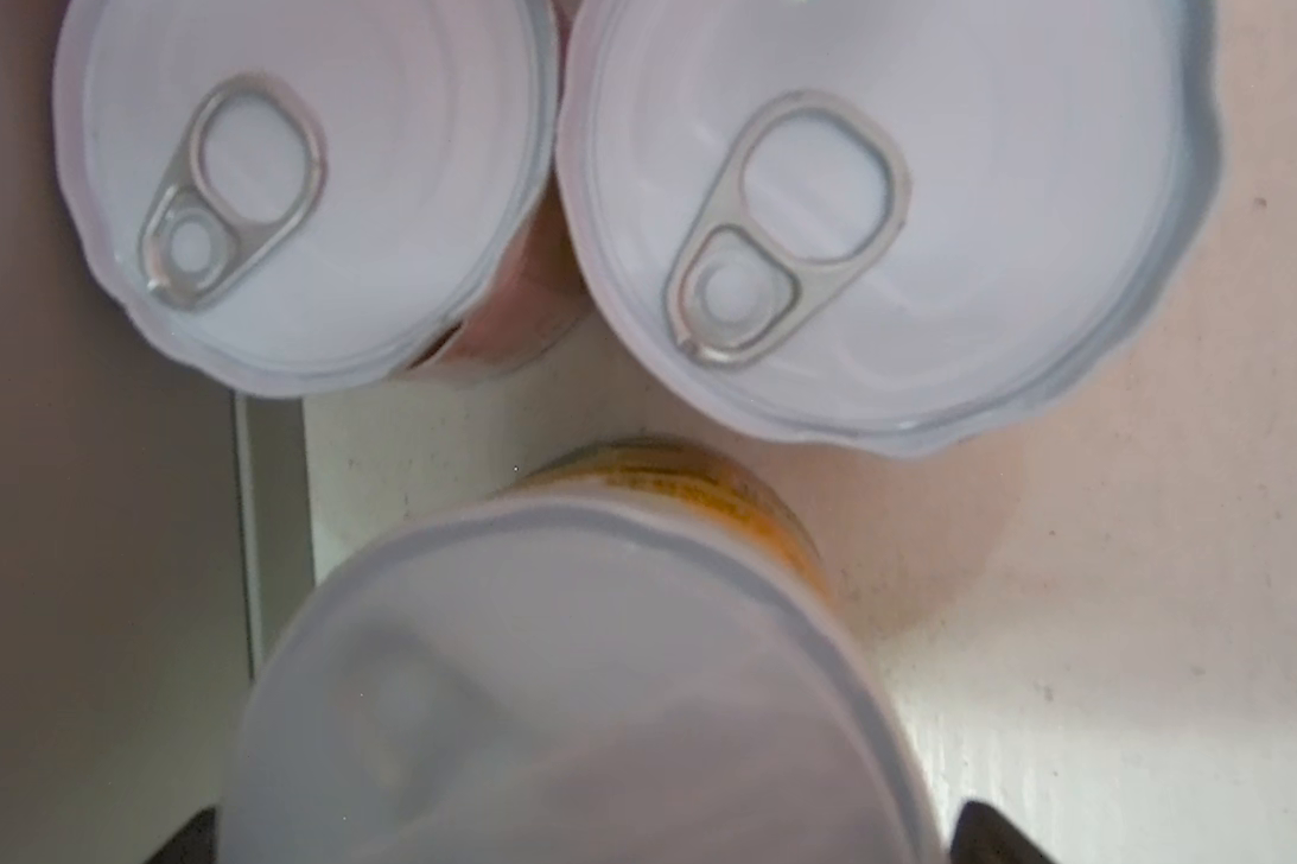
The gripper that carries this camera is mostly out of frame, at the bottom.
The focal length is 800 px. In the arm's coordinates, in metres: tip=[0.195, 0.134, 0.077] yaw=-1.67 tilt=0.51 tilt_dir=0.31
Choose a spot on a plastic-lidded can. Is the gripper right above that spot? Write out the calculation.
Plastic-lidded can: pixel (891, 138)
Going straight down, the gripper lands at: (570, 851)
Offset right in the picture ~ 0.036 m
Offset up in the picture ~ 0.078 m
Picture right, in the arm's axes = (cos(yaw), sin(yaw)) = (cos(-1.67), sin(-1.67)) = (-0.099, -0.995)
Picture up, in the arm's axes = (-sin(yaw), cos(yaw)) = (0.995, -0.099)
Move = offset right * picture right + offset up * picture up = 0.036 * (-0.099, -0.995) + 0.078 * (0.995, -0.099) = (0.074, -0.044) m
Target = tip + move = (0.195, 0.134) + (0.074, -0.044) = (0.269, 0.090) m
Distance to move = sqrt(0.074**2 + (-0.044)**2) = 0.086 m
Lined up (within 0.02 m)? 0.086 >= 0.02, so no
